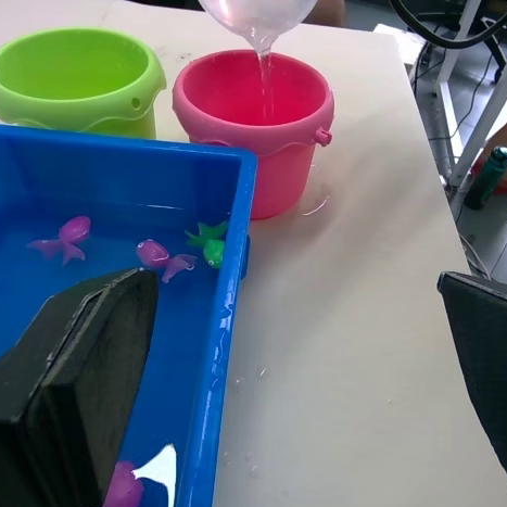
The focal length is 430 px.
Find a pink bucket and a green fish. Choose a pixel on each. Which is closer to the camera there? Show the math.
Pink bucket: at (219, 108), depth ≈ 33.5 cm
Green fish: at (210, 236), depth ≈ 27.8 cm
Compare the depths: 27.8 < 33.5
Closer to the camera: green fish
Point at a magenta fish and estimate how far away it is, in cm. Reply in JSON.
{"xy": [73, 233], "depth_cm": 28.1}
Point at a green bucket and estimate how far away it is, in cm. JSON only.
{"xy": [83, 80], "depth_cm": 33.5}
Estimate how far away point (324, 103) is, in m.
0.283
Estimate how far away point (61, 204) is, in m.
0.285
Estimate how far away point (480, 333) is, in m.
0.084
